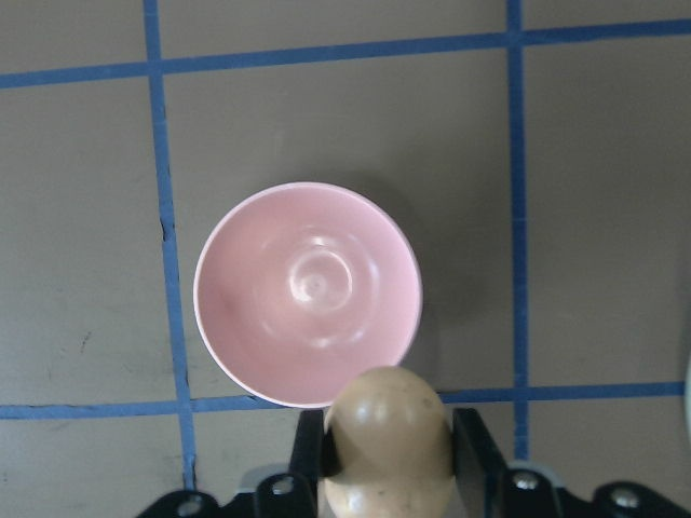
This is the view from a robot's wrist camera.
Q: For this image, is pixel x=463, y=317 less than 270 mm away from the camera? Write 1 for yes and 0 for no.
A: 0
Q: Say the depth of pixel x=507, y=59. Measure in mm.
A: Maybe 323 mm.
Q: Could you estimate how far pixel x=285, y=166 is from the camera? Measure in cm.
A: 33.9 cm or so.
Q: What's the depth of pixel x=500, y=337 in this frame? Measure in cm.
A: That's 34.2 cm.
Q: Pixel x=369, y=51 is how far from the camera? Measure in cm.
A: Roughly 32.7 cm.
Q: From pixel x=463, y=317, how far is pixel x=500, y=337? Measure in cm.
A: They're about 2.8 cm apart.
